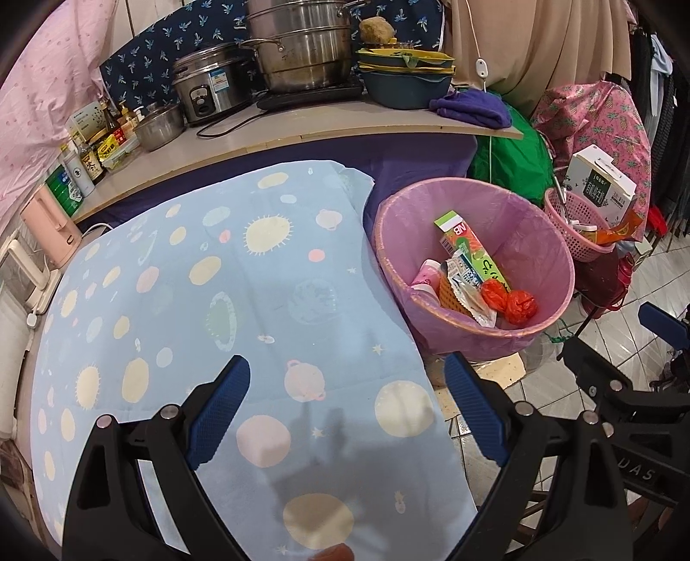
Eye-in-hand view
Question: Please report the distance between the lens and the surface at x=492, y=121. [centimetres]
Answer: about 42.5cm

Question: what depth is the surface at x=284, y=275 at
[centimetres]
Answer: about 28.8cm

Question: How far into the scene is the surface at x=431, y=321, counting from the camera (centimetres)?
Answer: about 22.3cm

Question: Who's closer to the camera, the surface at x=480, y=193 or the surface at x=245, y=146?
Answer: the surface at x=480, y=193

